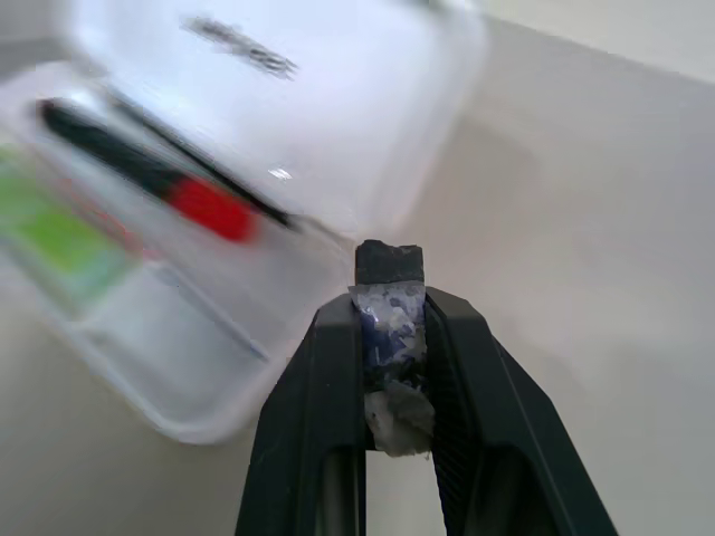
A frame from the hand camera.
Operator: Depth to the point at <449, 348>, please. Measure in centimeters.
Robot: Around 6.9 centimeters.
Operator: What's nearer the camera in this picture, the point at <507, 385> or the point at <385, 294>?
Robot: The point at <507, 385>.
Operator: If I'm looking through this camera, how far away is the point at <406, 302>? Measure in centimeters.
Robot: Around 8.4 centimeters.
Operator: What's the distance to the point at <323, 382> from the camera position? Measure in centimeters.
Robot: Around 6.4 centimeters.
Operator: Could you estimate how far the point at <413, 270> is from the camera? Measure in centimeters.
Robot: Around 9.5 centimeters.
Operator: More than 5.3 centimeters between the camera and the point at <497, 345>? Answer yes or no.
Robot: Yes.
